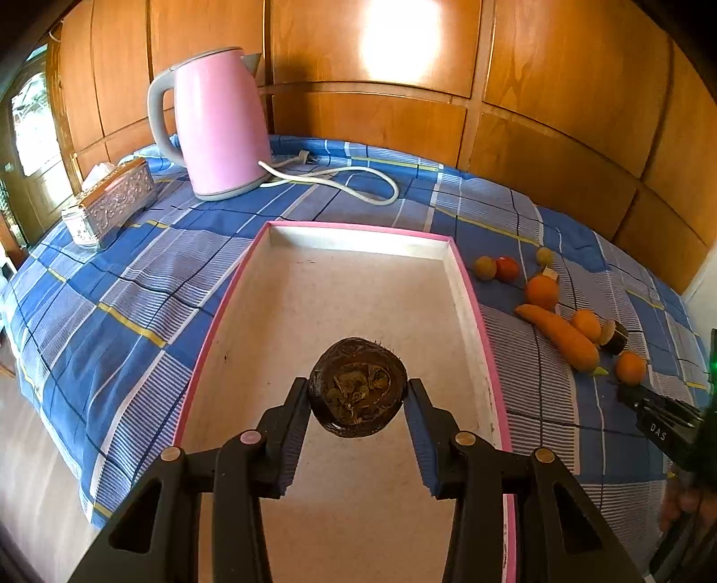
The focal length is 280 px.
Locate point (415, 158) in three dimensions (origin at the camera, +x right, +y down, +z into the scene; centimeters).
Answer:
(10.5, -27.2, 42.9)

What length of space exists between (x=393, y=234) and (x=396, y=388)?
0.186m

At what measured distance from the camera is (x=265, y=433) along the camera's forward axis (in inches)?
3.10

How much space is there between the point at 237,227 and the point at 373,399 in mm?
287

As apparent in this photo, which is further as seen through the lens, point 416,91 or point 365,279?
point 416,91

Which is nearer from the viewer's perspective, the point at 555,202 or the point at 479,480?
the point at 479,480

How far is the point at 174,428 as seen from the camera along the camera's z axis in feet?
0.496

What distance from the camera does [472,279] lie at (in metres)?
0.269

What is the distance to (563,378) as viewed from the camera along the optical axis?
0.192m

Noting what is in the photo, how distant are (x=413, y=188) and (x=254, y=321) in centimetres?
31.3

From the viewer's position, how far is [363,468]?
0.475 ft

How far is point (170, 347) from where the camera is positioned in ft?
0.619

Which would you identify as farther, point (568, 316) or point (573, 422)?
point (568, 316)

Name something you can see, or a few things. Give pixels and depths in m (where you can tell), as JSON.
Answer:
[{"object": "silver tissue box", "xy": [112, 202]}, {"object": "pink-rimmed box", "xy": [359, 233], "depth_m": 0.260}, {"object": "white cord", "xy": [346, 188]}, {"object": "dark brown round fruit", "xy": [359, 404], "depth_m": 0.103}, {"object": "pink kettle", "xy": [220, 121], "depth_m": 0.279}]

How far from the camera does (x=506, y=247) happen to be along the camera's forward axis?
0.317 meters

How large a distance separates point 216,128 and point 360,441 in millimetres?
409

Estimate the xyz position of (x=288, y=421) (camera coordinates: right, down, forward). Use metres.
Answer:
(-0.023, 0.036, 0.085)

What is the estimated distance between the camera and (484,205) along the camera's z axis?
1.187 feet
